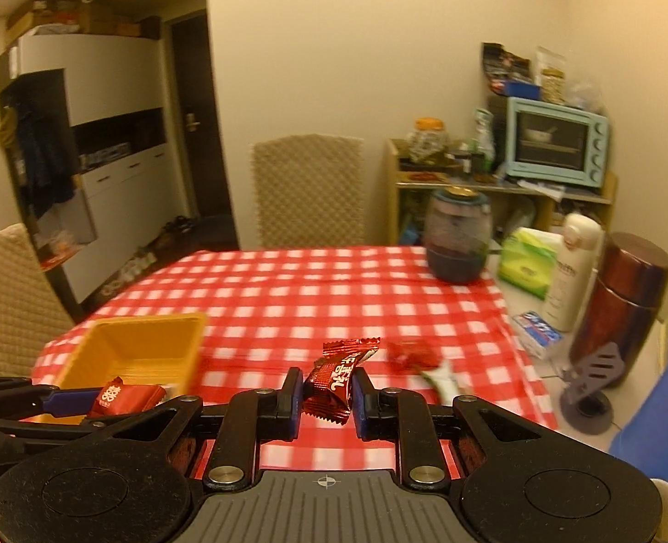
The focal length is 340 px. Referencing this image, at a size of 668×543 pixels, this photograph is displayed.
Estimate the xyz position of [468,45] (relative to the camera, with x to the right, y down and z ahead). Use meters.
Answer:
(0.566, -0.960, 1.133)

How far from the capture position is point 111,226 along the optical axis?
7.110ft

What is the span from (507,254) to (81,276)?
2.403 m

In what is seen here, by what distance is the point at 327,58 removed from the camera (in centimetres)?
123.4

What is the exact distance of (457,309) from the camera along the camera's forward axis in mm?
543

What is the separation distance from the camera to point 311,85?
1295mm

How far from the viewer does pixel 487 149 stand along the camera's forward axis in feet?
3.832

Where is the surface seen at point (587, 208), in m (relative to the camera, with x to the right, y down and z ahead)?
(1.014, -0.268, 1.081)

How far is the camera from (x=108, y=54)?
1813mm

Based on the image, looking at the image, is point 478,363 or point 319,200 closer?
point 478,363

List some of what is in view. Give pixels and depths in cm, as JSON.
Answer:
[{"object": "small dark-red candy wrapper", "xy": [336, 378], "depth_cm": 13.2}]

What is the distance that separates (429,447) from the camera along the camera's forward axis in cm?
6.4

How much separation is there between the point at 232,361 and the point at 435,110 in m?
1.286

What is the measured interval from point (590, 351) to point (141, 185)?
9.948 feet

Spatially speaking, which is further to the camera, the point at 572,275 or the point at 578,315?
the point at 578,315

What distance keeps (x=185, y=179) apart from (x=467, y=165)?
2829mm

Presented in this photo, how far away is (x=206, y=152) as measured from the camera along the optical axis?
3.050 m

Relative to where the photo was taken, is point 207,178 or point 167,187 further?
point 207,178
